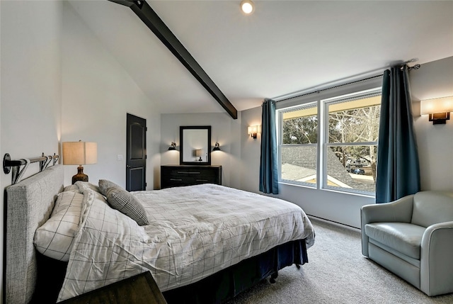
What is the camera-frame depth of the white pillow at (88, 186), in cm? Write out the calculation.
Opposite edges: (73, 184), (98, 187)
Actual size across the view: about 24.4 cm
Size in the image = sqrt((98 - 73)^2 + (187 - 184)^2) = 25 px
Focal length: about 200 px
Depth = focal length * actual size / size in the image = 200 * 24.4 / 25 = 195.2 cm
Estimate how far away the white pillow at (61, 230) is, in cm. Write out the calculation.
Opposite edges: (68, 190), (49, 257)
Actual size across the view: about 34.0 cm
Size in the image = sqrt((68 - 49)^2 + (257 - 190)^2) = 70 px
Depth = focal length * actual size / size in the image = 200 * 34.0 / 70 = 97.1 cm
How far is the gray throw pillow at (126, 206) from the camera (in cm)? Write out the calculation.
Opposite edges: (105, 193), (148, 221)
Actual size across the view: about 38.0 cm
Size in the image = sqrt((148 - 105)^2 + (221 - 193)^2) = 51 px
Depth = focal length * actual size / size in the image = 200 * 38.0 / 51 = 149.0 cm
